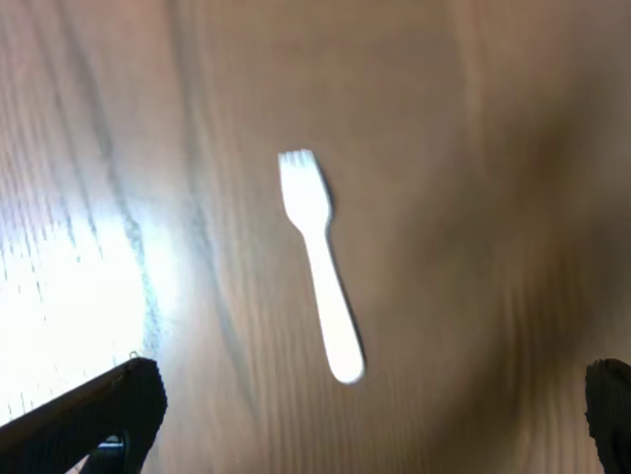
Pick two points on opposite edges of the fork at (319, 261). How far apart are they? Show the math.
True span ≈ 16.4 cm
Opposite edges: (296, 150), (345, 383)
Apparent span = sqrt((345 - 296)^2 + (383 - 150)^2) = 238 px
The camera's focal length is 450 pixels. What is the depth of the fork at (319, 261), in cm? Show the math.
Depth = focal length * true span / apparent span = 450 * 16.4 / 238 = 31.0 cm
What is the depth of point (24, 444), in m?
0.063
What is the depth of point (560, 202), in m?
0.341
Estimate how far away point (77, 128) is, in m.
0.283
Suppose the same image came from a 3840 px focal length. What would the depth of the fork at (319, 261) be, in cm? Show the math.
Depth = focal length * true span / apparent span = 3840 * 16.4 / 238 = 264.6 cm
